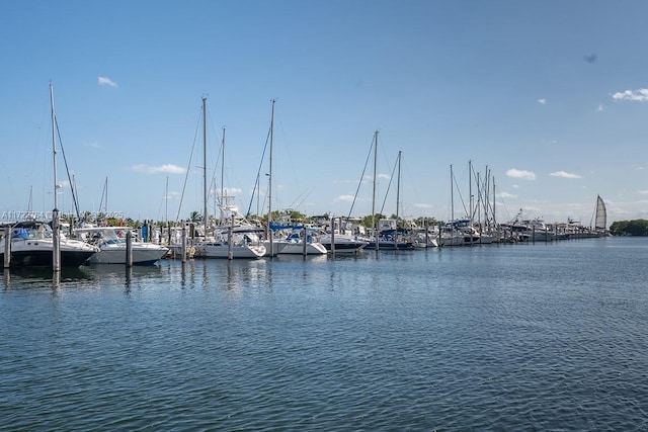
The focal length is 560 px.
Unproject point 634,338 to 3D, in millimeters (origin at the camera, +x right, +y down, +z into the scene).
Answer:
(14727, 5814, 26406)

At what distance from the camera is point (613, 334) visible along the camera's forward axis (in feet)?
89.7

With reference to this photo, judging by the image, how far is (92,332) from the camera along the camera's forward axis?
26.4 metres

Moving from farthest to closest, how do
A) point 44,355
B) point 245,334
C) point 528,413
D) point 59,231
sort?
1. point 59,231
2. point 245,334
3. point 44,355
4. point 528,413

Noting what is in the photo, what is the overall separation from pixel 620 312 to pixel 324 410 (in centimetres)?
2593

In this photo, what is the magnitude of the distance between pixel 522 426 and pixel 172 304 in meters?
25.9

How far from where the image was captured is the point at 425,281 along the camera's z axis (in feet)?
173

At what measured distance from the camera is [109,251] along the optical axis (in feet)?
206

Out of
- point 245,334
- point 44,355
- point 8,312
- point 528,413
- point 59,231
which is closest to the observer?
point 528,413

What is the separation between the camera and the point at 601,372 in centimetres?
2033

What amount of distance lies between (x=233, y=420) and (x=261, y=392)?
2.51 meters

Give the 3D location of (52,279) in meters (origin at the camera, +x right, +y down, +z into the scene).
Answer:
(-23.34, 5.48, 47.78)

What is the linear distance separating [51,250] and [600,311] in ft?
161

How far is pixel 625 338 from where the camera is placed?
26.4 m

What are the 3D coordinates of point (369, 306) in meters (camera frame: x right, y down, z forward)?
(2.96, 5.93, 36.59)

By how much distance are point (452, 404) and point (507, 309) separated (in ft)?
66.4

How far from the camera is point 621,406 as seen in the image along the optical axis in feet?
55.1

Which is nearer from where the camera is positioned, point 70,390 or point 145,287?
point 70,390

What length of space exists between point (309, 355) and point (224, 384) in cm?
484

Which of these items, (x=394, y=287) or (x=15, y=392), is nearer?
(x=15, y=392)

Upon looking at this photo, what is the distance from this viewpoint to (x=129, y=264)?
60000 mm

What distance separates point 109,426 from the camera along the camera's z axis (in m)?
14.9

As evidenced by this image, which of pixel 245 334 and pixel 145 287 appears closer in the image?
pixel 245 334
